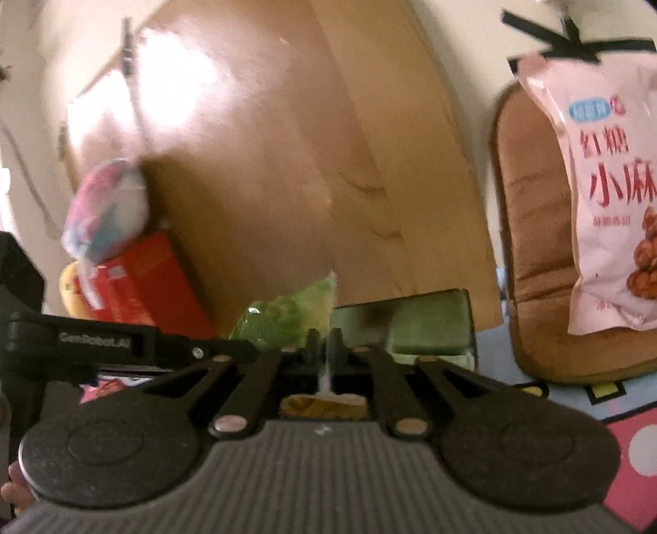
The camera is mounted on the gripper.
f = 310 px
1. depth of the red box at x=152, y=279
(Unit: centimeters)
38.6 centimetres.
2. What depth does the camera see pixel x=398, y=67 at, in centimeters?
23.2 centimetres.
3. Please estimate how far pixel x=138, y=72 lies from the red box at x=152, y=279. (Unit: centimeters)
32.3 centimetres.
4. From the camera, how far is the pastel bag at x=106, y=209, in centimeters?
33.1 centimetres.
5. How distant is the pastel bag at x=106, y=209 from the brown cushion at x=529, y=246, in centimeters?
50.4 centimetres.
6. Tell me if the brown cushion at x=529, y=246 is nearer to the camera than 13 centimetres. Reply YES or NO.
NO.
